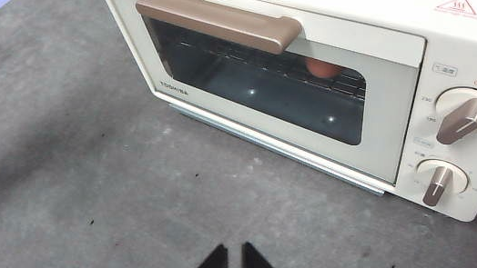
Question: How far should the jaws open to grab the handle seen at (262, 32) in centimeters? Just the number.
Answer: 2

